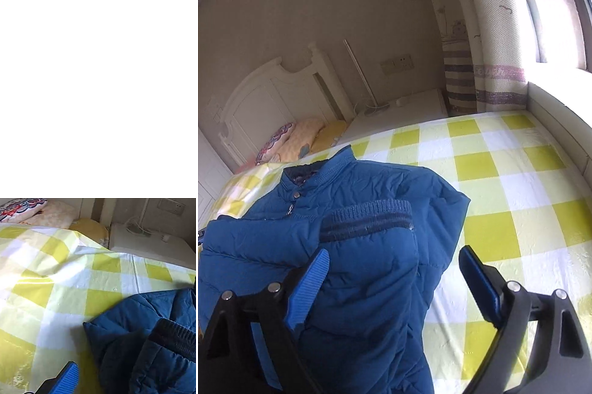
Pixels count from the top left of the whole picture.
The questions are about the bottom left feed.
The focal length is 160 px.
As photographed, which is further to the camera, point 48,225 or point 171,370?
point 48,225

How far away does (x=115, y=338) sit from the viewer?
16.7 centimetres

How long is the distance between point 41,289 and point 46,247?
101 millimetres

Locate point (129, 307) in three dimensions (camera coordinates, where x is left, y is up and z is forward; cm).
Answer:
(-4.4, -1.6, 23.0)

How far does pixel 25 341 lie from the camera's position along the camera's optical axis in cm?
17.7

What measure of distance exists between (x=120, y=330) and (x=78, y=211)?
0.934 m

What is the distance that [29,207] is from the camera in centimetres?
65.2

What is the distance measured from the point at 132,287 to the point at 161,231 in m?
0.899

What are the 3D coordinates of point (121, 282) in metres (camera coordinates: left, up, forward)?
(-0.042, 0.025, 0.298)

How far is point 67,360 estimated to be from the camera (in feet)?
0.591

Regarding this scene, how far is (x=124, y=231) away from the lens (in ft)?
2.943

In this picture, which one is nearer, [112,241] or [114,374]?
[114,374]

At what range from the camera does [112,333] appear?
0.182 meters

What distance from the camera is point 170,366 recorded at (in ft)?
0.357

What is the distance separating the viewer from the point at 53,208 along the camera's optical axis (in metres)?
0.783

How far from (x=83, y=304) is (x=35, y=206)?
0.692 m

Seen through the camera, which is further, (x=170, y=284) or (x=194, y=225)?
(x=194, y=225)
